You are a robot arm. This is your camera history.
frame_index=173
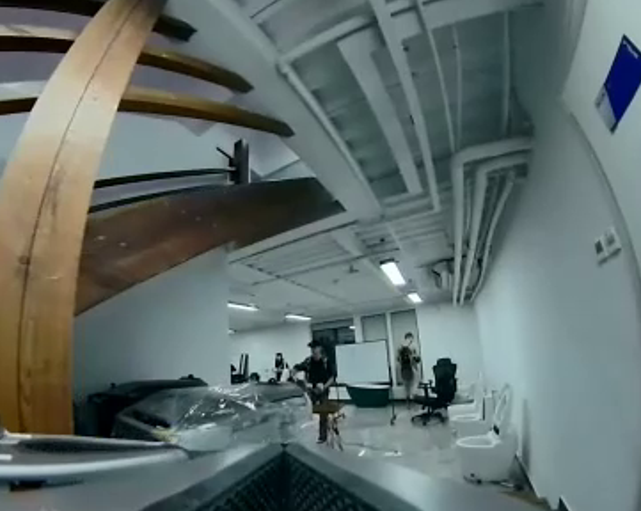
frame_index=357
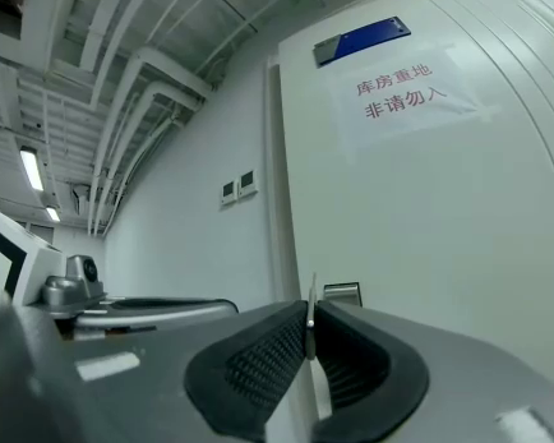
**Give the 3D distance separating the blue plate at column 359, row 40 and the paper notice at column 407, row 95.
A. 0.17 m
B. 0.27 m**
B

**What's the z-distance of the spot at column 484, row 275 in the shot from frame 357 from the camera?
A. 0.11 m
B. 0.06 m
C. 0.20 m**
C

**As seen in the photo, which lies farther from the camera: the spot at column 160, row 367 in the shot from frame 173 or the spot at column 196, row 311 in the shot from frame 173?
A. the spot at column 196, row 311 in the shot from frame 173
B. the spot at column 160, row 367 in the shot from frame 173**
A

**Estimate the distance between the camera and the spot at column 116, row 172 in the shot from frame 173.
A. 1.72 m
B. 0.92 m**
A

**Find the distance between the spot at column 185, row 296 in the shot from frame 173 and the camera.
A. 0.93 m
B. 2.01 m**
B

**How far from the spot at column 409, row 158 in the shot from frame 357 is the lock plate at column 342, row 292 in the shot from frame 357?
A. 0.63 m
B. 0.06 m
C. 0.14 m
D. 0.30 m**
D

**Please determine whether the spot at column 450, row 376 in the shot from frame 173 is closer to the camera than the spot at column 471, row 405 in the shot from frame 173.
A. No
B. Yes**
A

